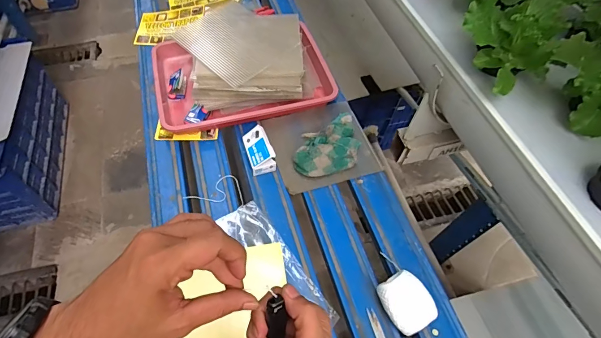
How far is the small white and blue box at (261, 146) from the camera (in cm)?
72.9
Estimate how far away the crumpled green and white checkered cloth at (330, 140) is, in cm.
74.2
